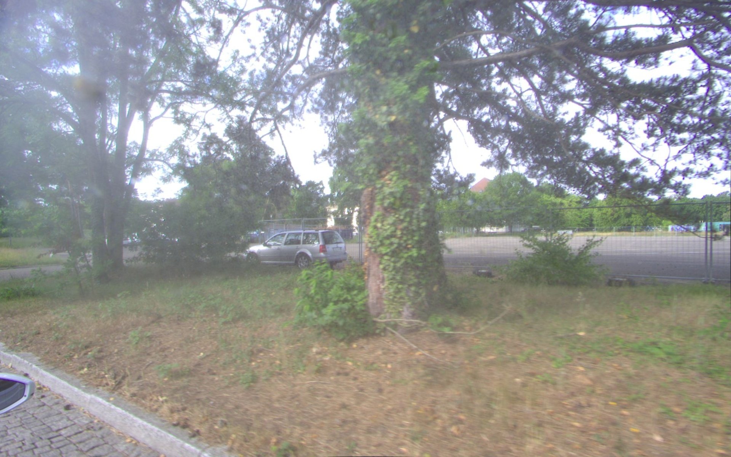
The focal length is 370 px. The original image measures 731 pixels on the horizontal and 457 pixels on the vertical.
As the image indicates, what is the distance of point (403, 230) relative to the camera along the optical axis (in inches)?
154

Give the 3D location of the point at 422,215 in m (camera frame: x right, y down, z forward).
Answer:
(0.58, -0.20, 3.88)

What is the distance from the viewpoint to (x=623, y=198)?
8.52 m

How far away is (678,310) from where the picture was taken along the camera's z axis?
499 cm

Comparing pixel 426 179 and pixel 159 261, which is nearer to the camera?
pixel 426 179

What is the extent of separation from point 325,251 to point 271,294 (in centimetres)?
672

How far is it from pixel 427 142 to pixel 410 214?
2.53ft

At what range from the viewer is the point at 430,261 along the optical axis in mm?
4064

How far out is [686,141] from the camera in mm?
7202

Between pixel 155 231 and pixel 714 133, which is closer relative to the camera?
pixel 714 133

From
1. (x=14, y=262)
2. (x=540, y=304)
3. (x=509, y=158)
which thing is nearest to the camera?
(x=540, y=304)

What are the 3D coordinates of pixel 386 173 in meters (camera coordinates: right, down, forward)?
(0.22, -0.63, 3.92)

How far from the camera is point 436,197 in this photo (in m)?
4.26

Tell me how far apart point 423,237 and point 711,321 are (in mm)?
3769

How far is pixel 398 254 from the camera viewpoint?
3967 mm

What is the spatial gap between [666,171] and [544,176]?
3.88 meters

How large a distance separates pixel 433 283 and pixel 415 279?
300mm

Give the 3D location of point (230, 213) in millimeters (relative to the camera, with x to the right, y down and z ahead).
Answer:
(-4058, -640, 11196)

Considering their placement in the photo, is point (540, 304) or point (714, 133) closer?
point (540, 304)

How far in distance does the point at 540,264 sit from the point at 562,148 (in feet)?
12.0

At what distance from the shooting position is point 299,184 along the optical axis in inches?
470

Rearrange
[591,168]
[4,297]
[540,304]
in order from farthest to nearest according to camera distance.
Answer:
1. [591,168]
2. [4,297]
3. [540,304]

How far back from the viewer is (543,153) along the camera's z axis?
488 inches
